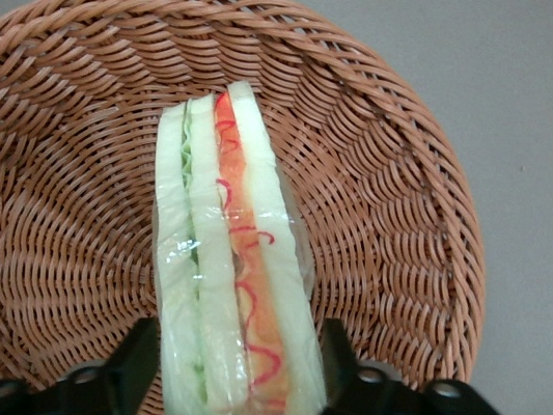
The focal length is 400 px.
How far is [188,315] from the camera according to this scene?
13.0cm

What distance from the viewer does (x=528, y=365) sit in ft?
0.853

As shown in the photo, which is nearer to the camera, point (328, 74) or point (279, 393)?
point (279, 393)

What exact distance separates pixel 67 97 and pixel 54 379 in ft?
0.532

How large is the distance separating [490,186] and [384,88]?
112 mm

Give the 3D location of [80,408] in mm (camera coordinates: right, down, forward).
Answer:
(-48, 49, 97)

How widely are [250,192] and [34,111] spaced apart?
12.6 centimetres

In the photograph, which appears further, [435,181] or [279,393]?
[435,181]

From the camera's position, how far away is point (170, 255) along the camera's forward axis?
5.64 inches

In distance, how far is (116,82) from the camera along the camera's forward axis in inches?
8.01

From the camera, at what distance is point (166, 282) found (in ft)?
0.452

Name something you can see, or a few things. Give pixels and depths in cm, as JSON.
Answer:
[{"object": "basket", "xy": [42, 189], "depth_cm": 21.8}]

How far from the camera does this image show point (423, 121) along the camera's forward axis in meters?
0.175

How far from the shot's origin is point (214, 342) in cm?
12.4

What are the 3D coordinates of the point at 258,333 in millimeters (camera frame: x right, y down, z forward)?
(-6, 39, 125)

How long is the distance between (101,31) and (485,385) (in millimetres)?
300

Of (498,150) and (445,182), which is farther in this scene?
(498,150)

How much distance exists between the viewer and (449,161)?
0.179m
